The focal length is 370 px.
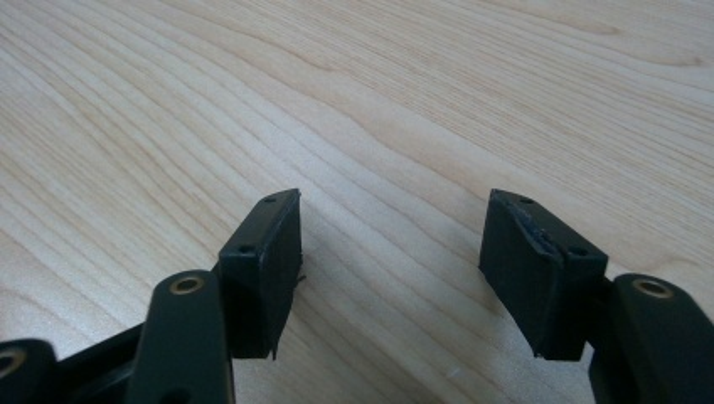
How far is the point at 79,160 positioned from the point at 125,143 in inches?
0.63

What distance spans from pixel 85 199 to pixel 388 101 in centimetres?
11.2

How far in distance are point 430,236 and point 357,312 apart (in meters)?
0.032

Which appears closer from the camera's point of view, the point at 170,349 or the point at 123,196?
the point at 170,349

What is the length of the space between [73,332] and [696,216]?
191 mm

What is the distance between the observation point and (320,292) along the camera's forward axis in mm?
106

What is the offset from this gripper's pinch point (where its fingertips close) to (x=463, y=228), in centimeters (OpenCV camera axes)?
(2.5, 0.2, 0.3)

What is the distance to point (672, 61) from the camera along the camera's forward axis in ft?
0.499

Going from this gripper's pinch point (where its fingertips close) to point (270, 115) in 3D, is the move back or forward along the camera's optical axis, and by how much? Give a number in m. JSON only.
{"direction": "forward", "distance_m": 0.027}

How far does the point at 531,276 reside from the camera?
7.3 cm

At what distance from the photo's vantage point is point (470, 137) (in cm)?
13.3

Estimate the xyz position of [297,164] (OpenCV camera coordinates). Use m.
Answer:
(-0.021, -0.013, 0.128)

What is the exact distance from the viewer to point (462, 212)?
0.388 ft

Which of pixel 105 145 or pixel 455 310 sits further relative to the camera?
pixel 105 145

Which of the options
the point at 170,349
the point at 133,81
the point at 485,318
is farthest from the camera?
the point at 133,81

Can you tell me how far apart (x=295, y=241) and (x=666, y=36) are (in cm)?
18.5

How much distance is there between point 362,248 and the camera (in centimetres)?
11.3

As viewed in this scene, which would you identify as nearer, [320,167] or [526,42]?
[320,167]

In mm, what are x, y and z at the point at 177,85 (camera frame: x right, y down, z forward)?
(-73, -47, 148)

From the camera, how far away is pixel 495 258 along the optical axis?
86mm

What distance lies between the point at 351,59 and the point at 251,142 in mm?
56

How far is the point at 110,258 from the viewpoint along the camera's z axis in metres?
0.112

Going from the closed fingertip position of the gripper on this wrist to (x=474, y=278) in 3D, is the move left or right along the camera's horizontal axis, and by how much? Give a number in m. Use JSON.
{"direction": "right", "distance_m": 0.026}

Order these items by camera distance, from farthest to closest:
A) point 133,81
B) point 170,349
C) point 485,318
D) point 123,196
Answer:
point 133,81, point 123,196, point 485,318, point 170,349

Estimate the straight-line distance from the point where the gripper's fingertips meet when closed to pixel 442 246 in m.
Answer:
0.019

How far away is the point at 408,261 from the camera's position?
0.362ft

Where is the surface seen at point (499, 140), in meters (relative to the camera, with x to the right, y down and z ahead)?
(0.052, -0.022, 0.132)
